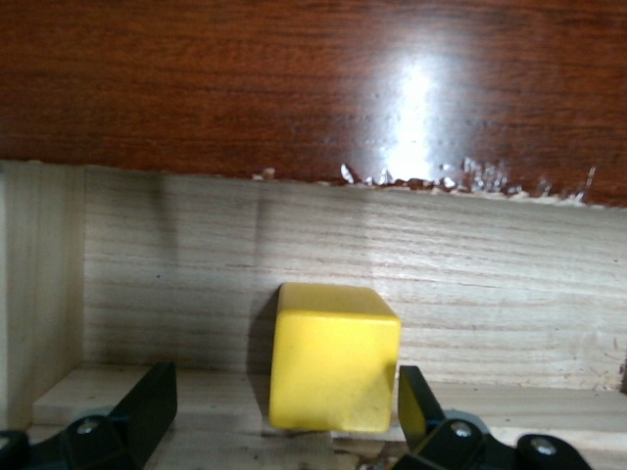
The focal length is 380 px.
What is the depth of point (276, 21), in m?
0.10
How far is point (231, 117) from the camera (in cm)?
10.4
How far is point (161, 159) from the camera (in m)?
0.10
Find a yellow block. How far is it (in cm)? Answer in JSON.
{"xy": [338, 332], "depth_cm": 15.0}
